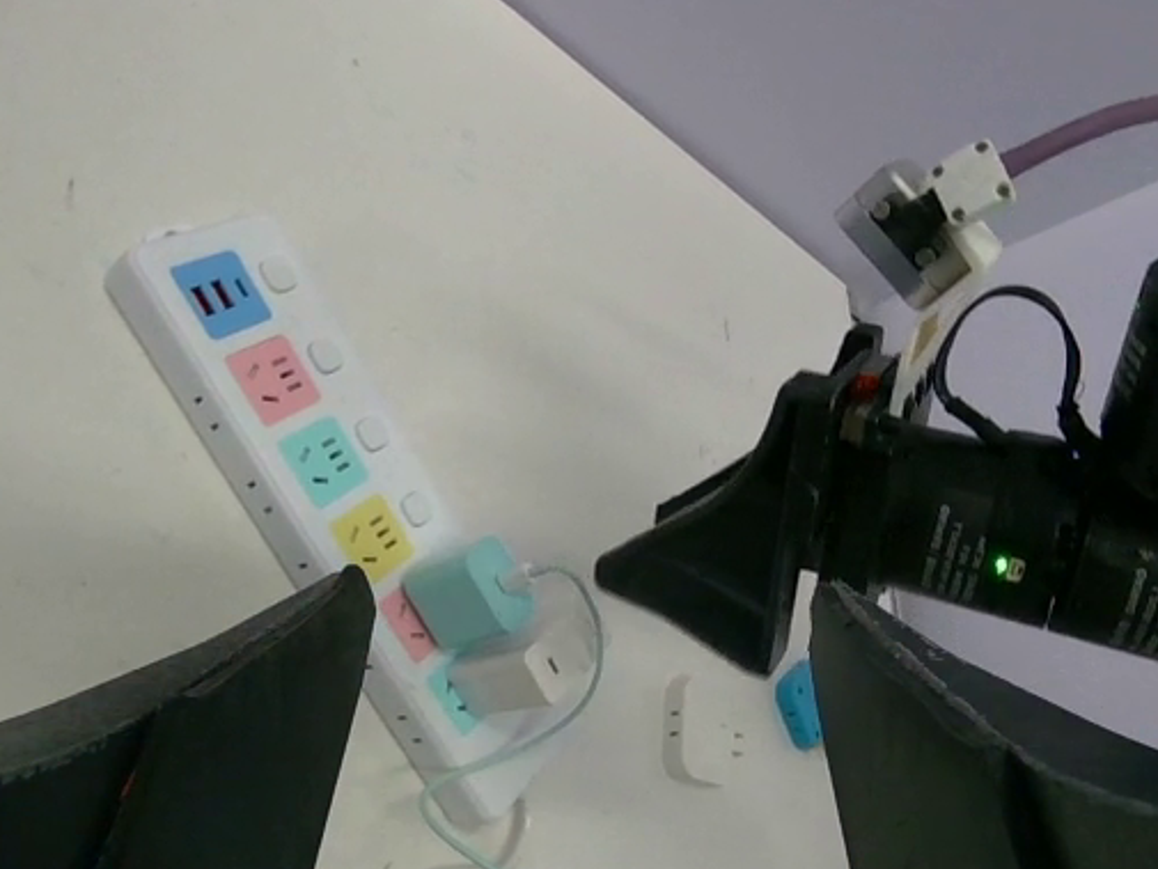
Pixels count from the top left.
Would shifting the plug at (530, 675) a little to the left in the picture bring it closer to the power strip there? Return JSON. -> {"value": "yes"}
A guess about which side of the plug the power strip is on turned out incorrect. Which side was guessed, left or right? Return JSON. -> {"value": "right"}
